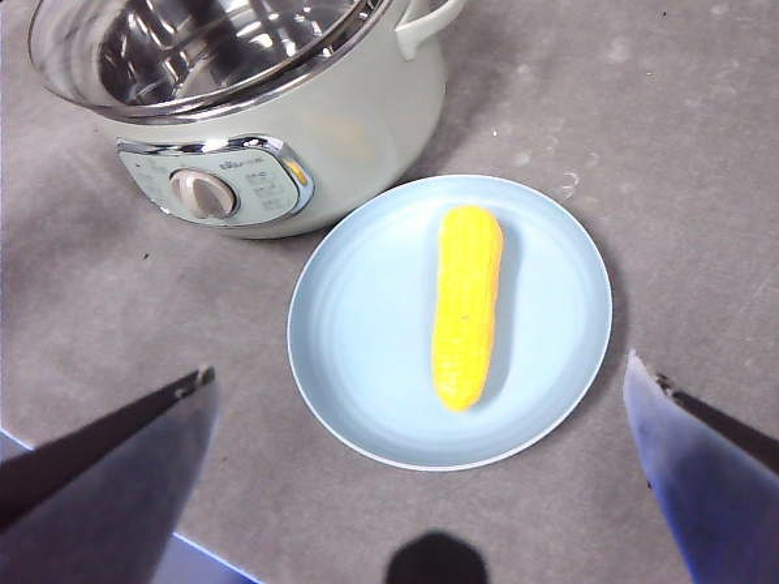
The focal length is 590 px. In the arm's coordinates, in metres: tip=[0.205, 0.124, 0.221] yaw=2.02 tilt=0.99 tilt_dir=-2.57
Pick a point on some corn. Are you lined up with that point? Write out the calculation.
Corn: at (468, 303)
Going straight down, the gripper lands at: (495, 549)
Offset right in the picture ≈ -0.005 m
Offset up in the picture ≈ 0.125 m
Picture right, in the arm's axes = (cos(yaw), sin(yaw)) = (cos(2.02), sin(2.02)) = (-0.434, 0.901)
Picture up, in the arm's axes = (-sin(yaw), cos(yaw)) = (-0.901, -0.434)
Move = offset right × picture right + offset up × picture up = -0.005 × (-0.434, 0.901) + 0.125 × (-0.901, -0.434) = (-0.110, -0.059) m
Goal = tip + move = (0.205, 0.124) + (-0.110, -0.059) = (0.095, 0.065) m
Distance to move = √((-0.110)² + (-0.059)²) = 0.125 m
Lined up (within 0.02 m)? 0.125 ≥ 0.02, so no
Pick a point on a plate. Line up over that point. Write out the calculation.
Plate: at (379, 348)
Going straight down, the gripper lands at: (495, 549)
Offset right in the picture ≈ -0.066 m
Offset up in the picture ≈ 0.116 m
Picture right, in the arm's axes = (cos(yaw), sin(yaw)) = (cos(2.02), sin(2.02)) = (-0.434, 0.901)
Picture up, in the arm's axes = (-sin(yaw), cos(yaw)) = (-0.901, -0.434)
Move = offset right × picture right + offset up × picture up = -0.066 × (-0.434, 0.901) + 0.116 × (-0.901, -0.434) = (-0.076, -0.110) m
Goal = tip + move = (0.205, 0.124) + (-0.076, -0.110) = (0.129, 0.014) m
Distance to move = √((-0.076)² + (-0.110)²) = 0.134 m
Lined up already (within 0.02 m)? 0.134 ≥ 0.02, so no
